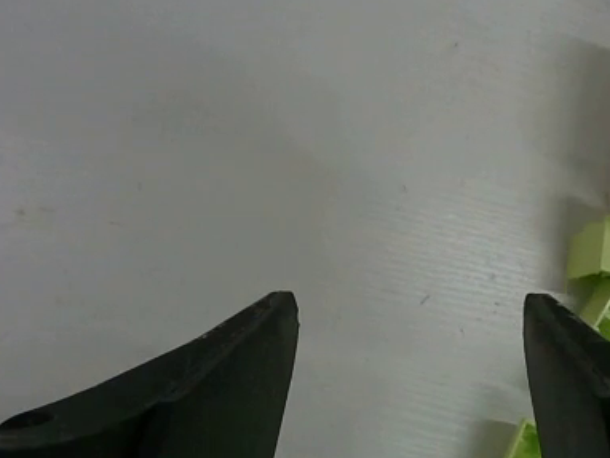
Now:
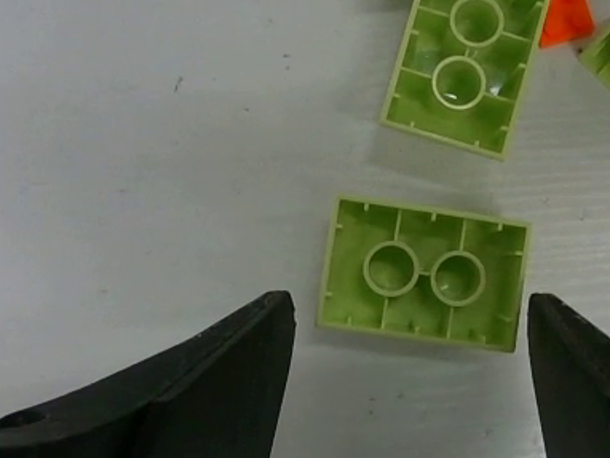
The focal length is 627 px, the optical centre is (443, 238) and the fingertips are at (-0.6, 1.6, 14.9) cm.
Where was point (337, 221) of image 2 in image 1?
[521, 436]
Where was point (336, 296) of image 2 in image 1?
out of view
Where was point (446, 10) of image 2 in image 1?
out of view
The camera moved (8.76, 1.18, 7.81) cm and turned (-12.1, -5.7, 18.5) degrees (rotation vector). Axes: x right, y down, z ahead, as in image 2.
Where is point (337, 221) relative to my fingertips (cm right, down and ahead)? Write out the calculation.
Same point in image 1: (521, 436)
Lens distortion: small
Corrected for the turn = (521, 436) rotated by (12.1, 5.7, -18.5) degrees = (618, 259)
Parallax in x = 618 - 337 = 281 px
Pixels from centre = 618 - 443 = 175 px
Depth = (focal length * move right - pixels from centre * move ahead) / parallax = (627 * 8.76 - 175 * 7.81) / 281 = (5492.52 - 1366.75) / 281 = 4125.77 / 281 = 14.7 cm
Right of the camera = (x - centre x) * depth / focal length = (337 - 443) * 14.7 / 627 = -2.5 cm
Down from the camera = (y - centre y) * depth / focal length = (221 - 238) * 14.7 / 627 = -0.4 cm
Offset = (right, down, depth) - fingertips = (-2.5, -0.4, 14.7) - (-0.6, 1.6, 14.9) = (-1.9, -2.0, -0.2) cm
Between the fingers? maybe
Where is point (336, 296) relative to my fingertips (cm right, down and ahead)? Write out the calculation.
Same point in image 1: out of view, so can't triangulate
Depth by eye ≈ 14.7 cm
Right of the camera = (x - centre x) * depth / focal length = (336 - 443) * 14.7 / 627 = -2.5 cm
Down from the camera = (y - centre y) * depth / focal length = (296 - 238) * 14.7 / 627 = 1.4 cm
Offset = (right, down, depth) - fingertips = (-2.5, 1.4, 14.7) - (-0.6, 1.6, 14.9) = (-1.9, -0.2, -0.2) cm
Between the fingers? yes
